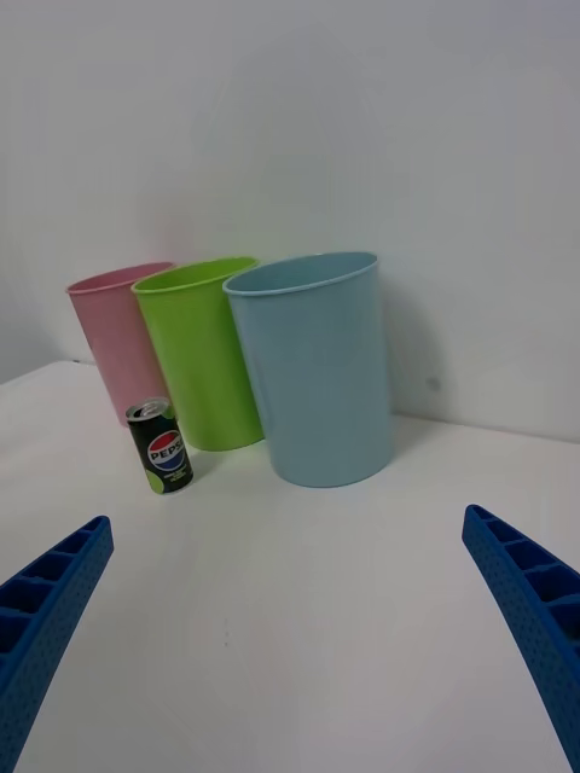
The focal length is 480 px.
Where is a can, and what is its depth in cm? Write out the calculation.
Location: (156, 433)
Edges: (145, 401), (177, 489)
Span in pixels = √((177 − 145)² + (489 − 401)²) = 94 px
Physical span ≈ 10.8 cm
Distance from the camera = focal length × physical span ÷ span in pixels = 480 × 10.8 ÷ 94 = 55.1 cm
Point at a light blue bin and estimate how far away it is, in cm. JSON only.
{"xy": [314, 350], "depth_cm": 44.6}
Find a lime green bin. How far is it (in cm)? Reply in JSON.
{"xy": [190, 323], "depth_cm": 55.1}
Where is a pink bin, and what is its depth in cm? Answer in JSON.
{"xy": [111, 320], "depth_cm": 65.3}
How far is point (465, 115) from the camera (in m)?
0.443
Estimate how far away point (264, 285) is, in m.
0.557
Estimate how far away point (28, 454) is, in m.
0.722
